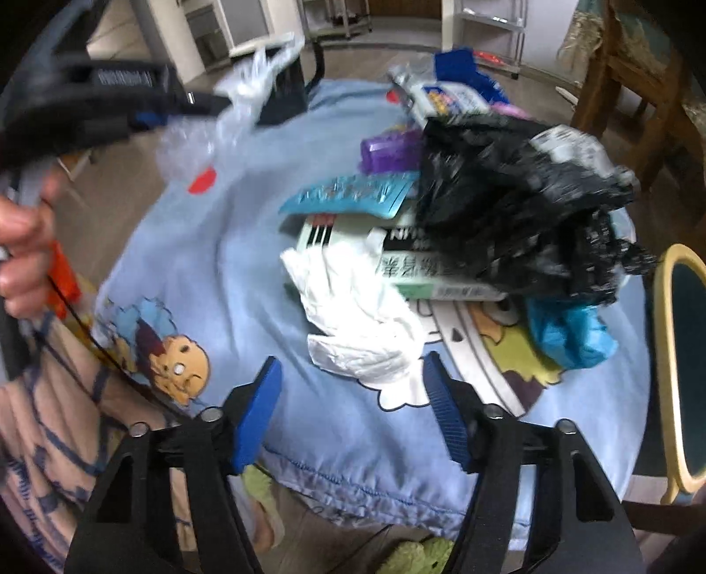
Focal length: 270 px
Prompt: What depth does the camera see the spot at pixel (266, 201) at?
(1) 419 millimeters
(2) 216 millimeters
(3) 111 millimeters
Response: (2)

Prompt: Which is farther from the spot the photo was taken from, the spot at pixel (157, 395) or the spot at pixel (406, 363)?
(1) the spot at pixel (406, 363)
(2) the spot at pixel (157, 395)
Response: (2)

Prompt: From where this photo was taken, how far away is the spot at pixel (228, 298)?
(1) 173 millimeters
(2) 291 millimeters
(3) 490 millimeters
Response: (1)

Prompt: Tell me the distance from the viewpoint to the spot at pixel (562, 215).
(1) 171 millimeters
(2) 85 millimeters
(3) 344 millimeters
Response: (2)

